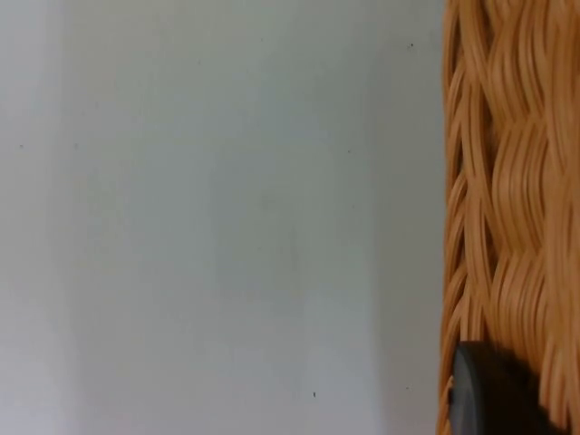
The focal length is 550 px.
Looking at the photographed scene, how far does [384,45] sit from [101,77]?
0.139 m

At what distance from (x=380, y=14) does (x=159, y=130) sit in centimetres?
12.8

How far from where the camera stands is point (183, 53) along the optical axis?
0.797ft

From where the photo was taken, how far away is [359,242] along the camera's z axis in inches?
10.74

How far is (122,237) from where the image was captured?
0.753 feet

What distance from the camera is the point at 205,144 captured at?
0.245 metres

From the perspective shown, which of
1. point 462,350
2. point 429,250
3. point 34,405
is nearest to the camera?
point 462,350

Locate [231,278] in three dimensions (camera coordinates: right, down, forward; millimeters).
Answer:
(-28, 23, 247)

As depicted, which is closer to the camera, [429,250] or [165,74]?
[165,74]

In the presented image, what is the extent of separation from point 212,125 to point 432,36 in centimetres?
13.2

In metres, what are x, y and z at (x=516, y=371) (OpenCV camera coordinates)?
(0.050, 0.032, 0.126)

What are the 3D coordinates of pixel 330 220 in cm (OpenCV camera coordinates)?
(1.8, -0.3, 26.7)

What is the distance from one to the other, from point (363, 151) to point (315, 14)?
7.0 cm

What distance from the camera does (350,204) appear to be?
27.2 cm

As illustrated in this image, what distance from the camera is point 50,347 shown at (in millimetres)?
218

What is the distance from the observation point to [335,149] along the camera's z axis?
0.886 ft

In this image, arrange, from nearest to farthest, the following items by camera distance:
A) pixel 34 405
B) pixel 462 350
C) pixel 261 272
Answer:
pixel 462 350, pixel 34 405, pixel 261 272

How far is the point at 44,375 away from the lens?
8.52 inches

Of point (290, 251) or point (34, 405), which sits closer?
point (34, 405)

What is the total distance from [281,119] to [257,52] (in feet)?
0.105

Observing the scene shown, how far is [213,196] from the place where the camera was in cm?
24.5

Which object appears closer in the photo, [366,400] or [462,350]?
[462,350]

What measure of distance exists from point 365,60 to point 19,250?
180mm
